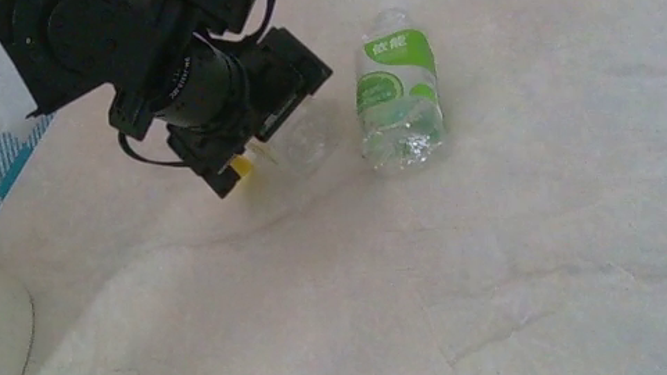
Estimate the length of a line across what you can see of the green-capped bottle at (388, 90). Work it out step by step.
Physical size: about 5.7 cm
Edge pixels: (356, 95), (436, 85)
Apparent size = sqrt((436 - 356)^2 + (95 - 85)^2) = 81 px
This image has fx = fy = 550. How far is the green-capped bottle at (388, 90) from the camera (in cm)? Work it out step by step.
Distance from the camera = focal length * physical size / apparent size = 550 * 5.7 / 81 = 38.7 cm
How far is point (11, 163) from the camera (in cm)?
80.1
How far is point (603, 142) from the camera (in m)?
0.351
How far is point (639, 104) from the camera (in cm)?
35.2
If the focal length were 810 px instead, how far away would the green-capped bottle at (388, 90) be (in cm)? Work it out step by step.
Distance from the camera = focal length * physical size / apparent size = 810 * 5.7 / 81 = 57.0 cm
